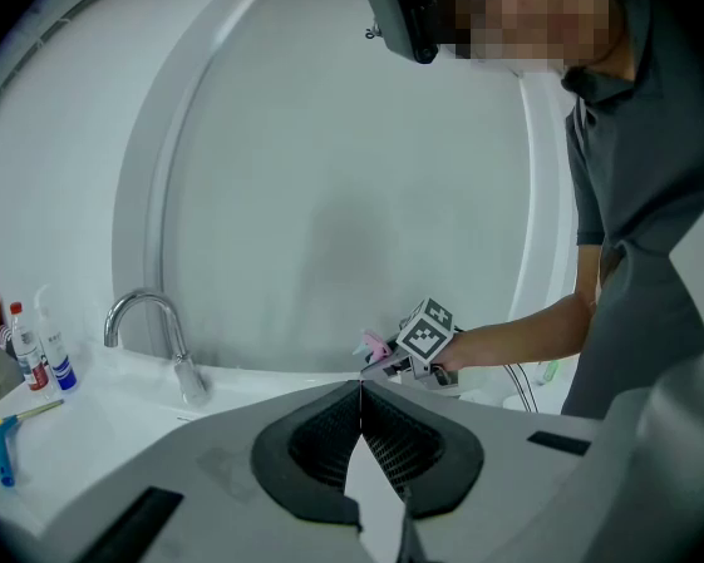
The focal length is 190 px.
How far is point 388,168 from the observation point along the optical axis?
581 mm

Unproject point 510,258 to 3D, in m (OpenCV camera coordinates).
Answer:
(0.793, -0.122, 0.788)

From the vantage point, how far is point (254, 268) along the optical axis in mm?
529

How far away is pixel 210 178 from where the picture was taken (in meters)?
0.453

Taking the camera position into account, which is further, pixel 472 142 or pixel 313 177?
pixel 472 142

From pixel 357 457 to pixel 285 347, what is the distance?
0.401 meters

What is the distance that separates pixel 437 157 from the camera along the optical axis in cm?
61.5

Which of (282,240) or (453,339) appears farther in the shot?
(282,240)

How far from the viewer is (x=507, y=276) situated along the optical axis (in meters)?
0.801

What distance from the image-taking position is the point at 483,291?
0.768 m

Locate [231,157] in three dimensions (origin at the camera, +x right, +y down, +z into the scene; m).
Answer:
(-0.358, -0.375, 0.458)

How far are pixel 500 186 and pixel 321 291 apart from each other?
935 millimetres

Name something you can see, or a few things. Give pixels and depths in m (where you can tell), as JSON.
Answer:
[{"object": "bottle", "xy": [375, 346], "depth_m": 0.392}, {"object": "blue brush", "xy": [0, 450]}]

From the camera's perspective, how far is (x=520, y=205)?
0.759 m

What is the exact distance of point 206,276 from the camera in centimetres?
49.5

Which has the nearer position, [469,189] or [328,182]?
[328,182]

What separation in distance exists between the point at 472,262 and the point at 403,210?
0.388 metres

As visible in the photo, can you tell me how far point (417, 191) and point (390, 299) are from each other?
1.299 feet
